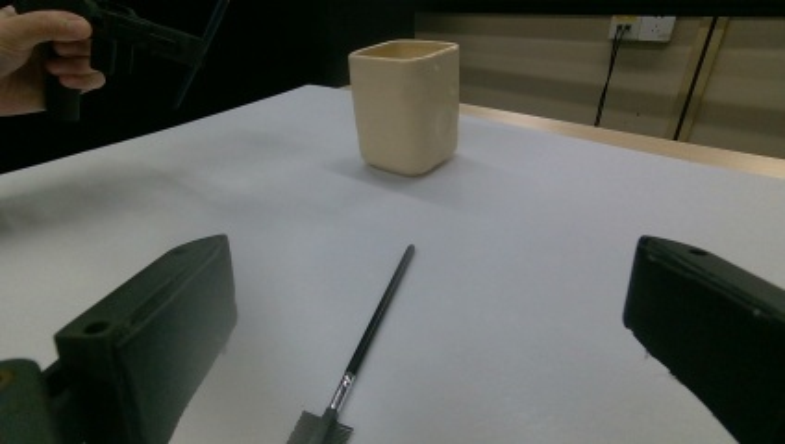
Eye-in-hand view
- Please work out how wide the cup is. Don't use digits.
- Ten centimetres
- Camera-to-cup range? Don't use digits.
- Thirty-three centimetres
